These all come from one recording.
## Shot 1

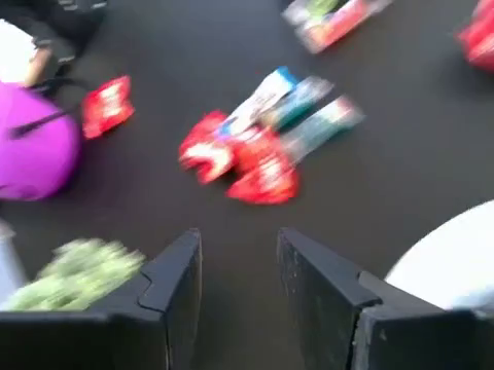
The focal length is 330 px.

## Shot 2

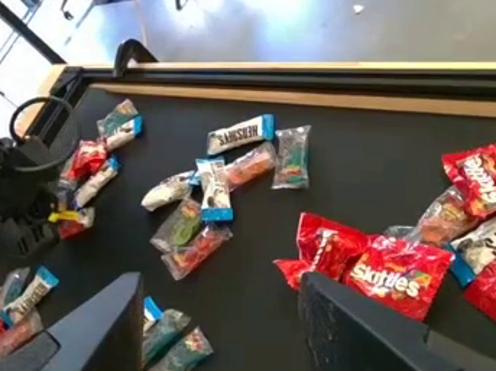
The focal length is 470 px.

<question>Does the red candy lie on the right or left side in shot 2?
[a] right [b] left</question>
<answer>[a] right</answer>
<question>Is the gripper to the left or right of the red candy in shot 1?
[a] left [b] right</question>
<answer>[b] right</answer>
